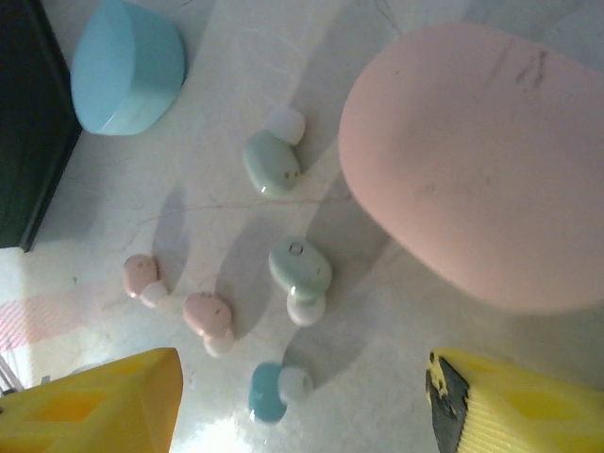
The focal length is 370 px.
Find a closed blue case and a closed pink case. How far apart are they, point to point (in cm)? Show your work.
Closed blue case: at (127, 65), depth ~ 13.3 cm
Closed pink case: at (481, 159), depth ~ 6.3 cm
Gap across the image ~ 10.4 cm
Depth gap = 13.3 - 6.3 = 7.0 cm
Straight-line distance = sqrt(gap across the image**2 + depth gap**2) = sqrt(10.4**2 + 7.0**2) = 12.5 cm
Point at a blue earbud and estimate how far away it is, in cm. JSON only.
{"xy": [269, 392], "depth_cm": 12.7}
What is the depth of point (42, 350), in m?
0.335
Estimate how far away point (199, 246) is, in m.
0.160
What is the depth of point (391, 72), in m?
0.071
